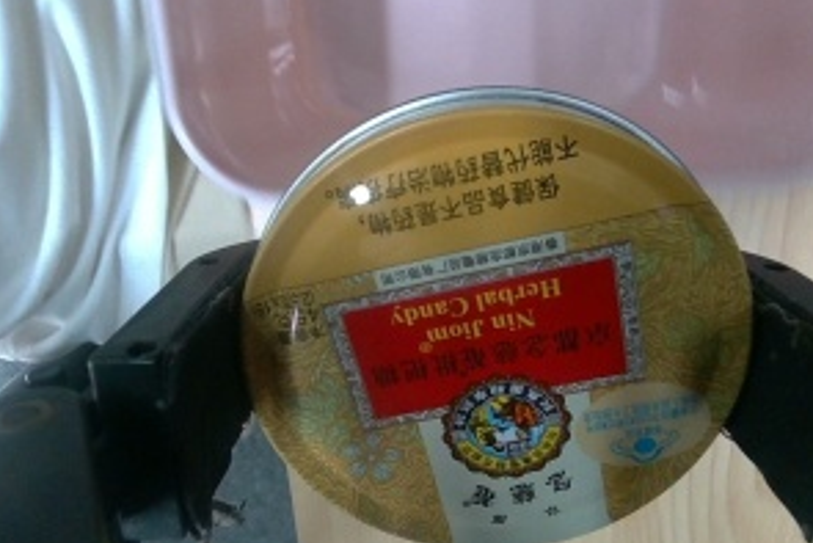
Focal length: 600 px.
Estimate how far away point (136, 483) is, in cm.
6.9
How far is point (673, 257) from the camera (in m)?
0.076
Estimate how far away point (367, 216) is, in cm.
7.5
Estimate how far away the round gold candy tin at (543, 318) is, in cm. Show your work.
True size ≈ 6.7 cm
Edge pixels: (246, 318), (748, 318)
Size in pixels = 748 - 246 = 502 px
Distance from the camera = focal length · true size / size in pixels = 600 · 6.7 / 502 = 8.0 cm
